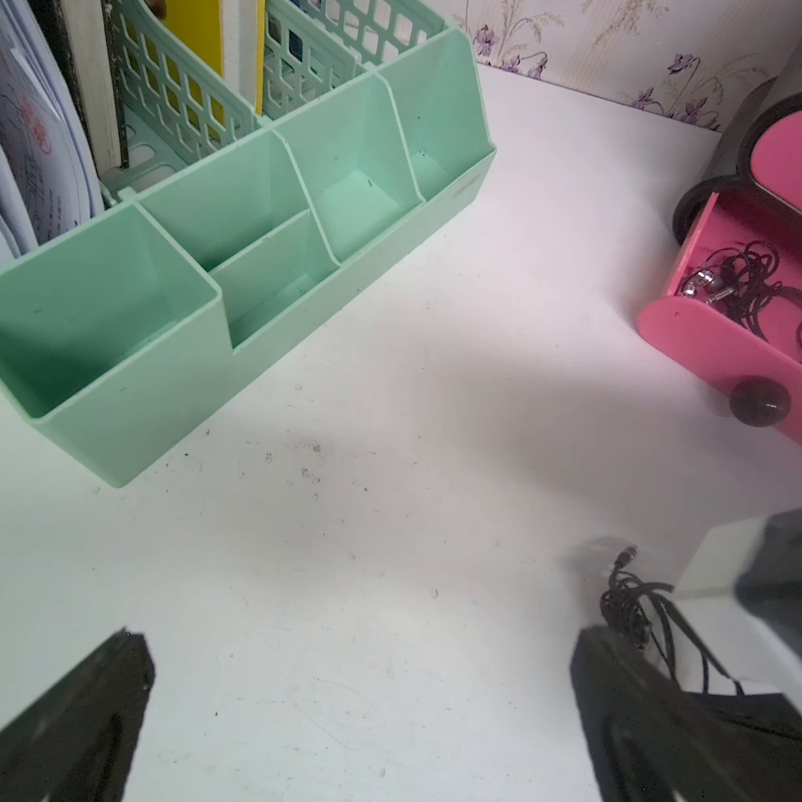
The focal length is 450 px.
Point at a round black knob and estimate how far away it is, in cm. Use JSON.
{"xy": [757, 399], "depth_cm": 29.0}
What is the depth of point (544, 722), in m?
0.22
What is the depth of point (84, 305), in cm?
21.3
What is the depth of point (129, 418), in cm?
19.6
